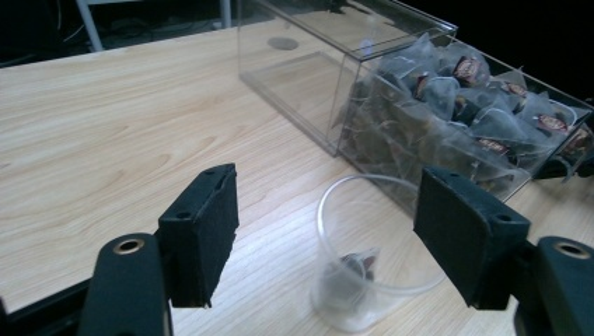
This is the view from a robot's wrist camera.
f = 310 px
**Out of pixel (168, 91) and pixel (348, 318), which is closer in?
(a) pixel (168, 91)
(b) pixel (348, 318)**
(b)

**Camera-wise, pixel (555, 205) or pixel (338, 49), which is closer?
(a) pixel (555, 205)
(b) pixel (338, 49)**
(b)

**Range to pixel (17, 209)?
(a) 73.3 centimeters
(b) 23.5 centimeters
(c) 41.5 centimeters
(d) 13.3 centimeters**
(b)

**Which is farther away in this picture, pixel (338, 45) or pixel (52, 38)?
(a) pixel (338, 45)
(b) pixel (52, 38)**
(b)

